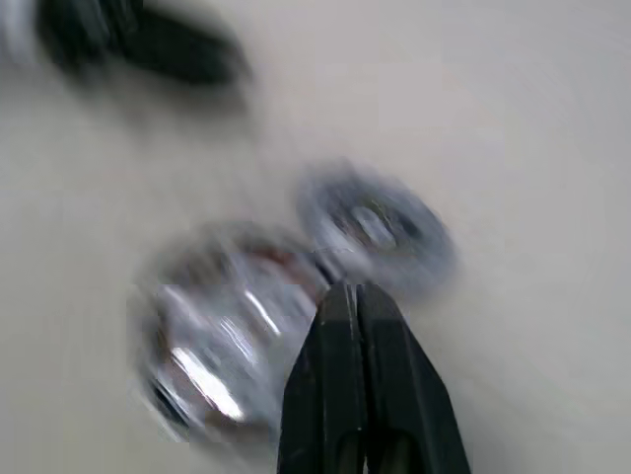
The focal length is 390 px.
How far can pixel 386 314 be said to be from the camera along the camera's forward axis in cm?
7.8

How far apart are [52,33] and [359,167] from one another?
176 mm

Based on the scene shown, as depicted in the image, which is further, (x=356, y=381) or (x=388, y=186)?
(x=388, y=186)

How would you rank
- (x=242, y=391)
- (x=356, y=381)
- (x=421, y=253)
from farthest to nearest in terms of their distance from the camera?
(x=421, y=253) → (x=242, y=391) → (x=356, y=381)

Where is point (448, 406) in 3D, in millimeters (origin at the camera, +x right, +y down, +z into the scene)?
(23, 28, 65)

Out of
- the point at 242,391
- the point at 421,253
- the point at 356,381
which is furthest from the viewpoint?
the point at 421,253

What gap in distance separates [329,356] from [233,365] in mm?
72

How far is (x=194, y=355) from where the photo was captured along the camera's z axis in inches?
5.14

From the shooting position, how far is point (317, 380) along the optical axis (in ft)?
0.214

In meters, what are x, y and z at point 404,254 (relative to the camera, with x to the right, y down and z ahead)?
(0.044, 0.008, 0.185)

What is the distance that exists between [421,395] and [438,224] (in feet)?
0.530

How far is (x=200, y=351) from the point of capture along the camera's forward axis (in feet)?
0.431

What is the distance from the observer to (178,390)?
125 millimetres

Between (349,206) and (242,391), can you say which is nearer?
(242,391)

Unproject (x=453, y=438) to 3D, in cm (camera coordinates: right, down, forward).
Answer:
(2.2, 3.1, 5.9)

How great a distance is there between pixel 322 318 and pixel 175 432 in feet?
0.268

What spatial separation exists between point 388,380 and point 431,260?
13.4 centimetres

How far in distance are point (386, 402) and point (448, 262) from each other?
0.150 m

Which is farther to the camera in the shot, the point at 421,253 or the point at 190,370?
the point at 421,253

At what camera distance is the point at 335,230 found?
18.8 centimetres

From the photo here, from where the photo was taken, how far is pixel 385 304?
8.2cm

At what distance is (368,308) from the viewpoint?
0.266 ft

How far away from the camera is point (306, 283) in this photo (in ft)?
0.488
